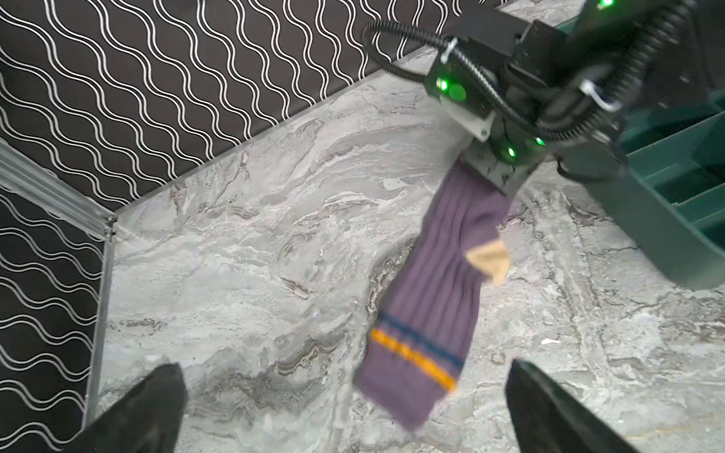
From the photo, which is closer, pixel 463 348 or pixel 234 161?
pixel 463 348

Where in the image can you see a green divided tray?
[709,231]

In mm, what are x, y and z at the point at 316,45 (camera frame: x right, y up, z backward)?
(-80, 294, -560)

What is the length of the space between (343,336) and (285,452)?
4.59 inches

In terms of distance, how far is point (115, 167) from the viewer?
1.910ft

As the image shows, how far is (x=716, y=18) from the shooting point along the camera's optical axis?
0.159 metres

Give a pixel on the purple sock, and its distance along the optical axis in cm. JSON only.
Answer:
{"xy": [437, 284], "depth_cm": 36.2}

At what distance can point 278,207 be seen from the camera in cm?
51.3

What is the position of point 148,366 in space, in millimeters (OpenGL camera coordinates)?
(-277, -167, -445)

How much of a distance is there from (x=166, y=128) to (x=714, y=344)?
0.733 m

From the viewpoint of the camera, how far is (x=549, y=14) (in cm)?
55.4

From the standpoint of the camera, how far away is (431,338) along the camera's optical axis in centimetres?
34.7

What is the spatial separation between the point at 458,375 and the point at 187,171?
0.545m

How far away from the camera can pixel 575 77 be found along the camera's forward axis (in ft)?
0.675

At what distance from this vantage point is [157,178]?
0.627 m

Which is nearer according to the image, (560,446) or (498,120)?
(560,446)

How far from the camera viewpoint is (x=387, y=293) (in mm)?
407

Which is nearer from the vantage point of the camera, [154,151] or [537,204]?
[537,204]

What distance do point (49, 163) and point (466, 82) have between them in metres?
0.661
